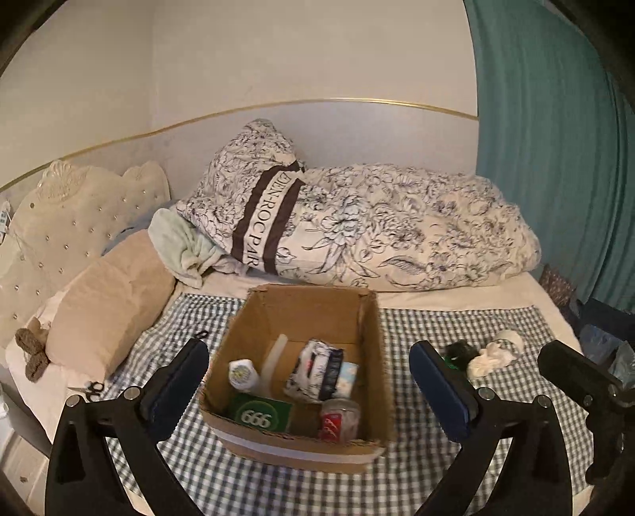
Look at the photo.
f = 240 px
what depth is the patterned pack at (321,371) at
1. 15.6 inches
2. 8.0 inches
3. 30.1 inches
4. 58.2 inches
1

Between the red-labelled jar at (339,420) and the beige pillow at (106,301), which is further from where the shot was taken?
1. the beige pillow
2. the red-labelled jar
1

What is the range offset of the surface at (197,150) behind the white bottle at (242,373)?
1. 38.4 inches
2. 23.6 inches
1

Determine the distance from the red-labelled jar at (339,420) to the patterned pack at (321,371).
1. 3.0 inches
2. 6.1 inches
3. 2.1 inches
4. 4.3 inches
4

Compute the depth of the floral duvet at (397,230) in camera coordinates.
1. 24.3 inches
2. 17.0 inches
1

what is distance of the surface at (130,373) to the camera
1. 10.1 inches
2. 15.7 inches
2

